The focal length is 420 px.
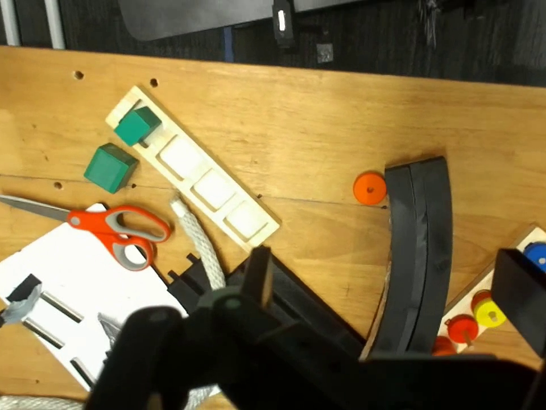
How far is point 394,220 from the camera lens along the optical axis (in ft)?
1.477

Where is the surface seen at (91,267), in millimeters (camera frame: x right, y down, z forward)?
(-227, 79, 546)

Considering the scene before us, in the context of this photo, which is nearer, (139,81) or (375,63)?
(139,81)

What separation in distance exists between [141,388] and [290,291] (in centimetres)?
43.6

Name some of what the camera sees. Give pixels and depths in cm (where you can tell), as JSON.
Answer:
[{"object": "black curved track", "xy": [418, 228], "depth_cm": 44.4}, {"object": "pale slotted board", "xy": [213, 191], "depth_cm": 49.0}, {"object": "pale wooden peg rack", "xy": [537, 233], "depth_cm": 46.0}, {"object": "yellow disc", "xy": [489, 314]}, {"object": "orange coin", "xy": [369, 188], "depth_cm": 46.4}]

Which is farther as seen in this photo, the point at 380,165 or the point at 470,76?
the point at 470,76

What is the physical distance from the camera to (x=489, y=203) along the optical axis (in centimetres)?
45.6

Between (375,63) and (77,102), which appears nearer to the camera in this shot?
(77,102)

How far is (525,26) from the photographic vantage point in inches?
47.87

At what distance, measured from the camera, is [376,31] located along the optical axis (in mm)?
1277

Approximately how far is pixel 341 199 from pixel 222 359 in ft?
1.231

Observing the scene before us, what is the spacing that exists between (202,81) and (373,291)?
0.317 meters

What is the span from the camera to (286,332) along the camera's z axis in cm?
9.4

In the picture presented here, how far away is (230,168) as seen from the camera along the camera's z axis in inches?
18.91

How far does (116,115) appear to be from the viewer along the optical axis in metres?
0.471

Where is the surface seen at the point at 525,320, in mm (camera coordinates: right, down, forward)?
(83, 38, 132)

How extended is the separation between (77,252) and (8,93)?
196 millimetres

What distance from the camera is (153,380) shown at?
8.9cm
